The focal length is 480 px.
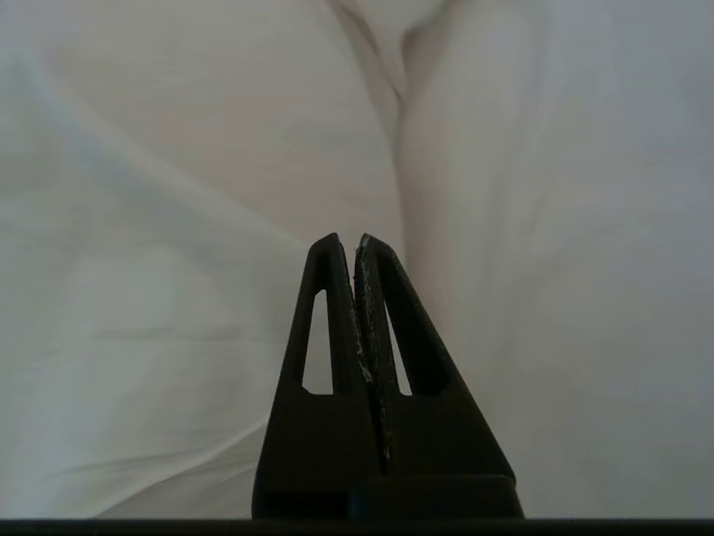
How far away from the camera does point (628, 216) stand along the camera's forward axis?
0.18 m

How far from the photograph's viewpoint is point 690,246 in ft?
0.53

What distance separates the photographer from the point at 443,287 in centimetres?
21.6

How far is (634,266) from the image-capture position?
0.17m

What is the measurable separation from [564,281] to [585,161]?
0.05 metres

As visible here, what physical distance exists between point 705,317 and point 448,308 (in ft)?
0.29

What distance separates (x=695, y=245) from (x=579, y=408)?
0.07 metres

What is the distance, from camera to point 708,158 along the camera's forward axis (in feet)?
0.53

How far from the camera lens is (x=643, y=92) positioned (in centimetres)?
18.0

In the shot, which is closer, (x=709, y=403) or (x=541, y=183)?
(x=709, y=403)

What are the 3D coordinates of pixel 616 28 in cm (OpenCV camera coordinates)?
(9.9, -9.1, 19.0)

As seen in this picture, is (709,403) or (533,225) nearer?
(709,403)

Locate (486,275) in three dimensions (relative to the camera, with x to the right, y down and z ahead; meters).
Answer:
(0.055, 0.003, 0.211)

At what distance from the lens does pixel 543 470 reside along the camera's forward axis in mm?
183

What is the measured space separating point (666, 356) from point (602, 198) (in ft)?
0.20

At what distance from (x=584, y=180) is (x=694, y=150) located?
3.4 cm

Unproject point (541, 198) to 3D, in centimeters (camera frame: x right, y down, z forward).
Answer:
(7.4, -2.8, 20.0)

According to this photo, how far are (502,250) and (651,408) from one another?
0.256ft

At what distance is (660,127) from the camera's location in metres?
0.17

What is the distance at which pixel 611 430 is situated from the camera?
0.553ft
